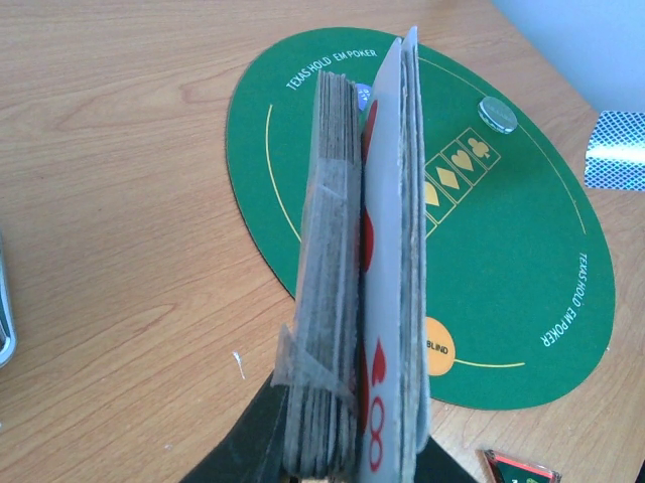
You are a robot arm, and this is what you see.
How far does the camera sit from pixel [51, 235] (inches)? 10.2 inches
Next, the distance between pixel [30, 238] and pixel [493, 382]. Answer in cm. 36.4 centimeters
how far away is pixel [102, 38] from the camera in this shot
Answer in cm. 35.3 centimeters
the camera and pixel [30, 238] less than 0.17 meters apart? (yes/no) no
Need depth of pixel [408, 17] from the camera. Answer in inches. 23.4 inches
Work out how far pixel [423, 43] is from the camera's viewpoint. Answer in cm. 57.3 centimeters
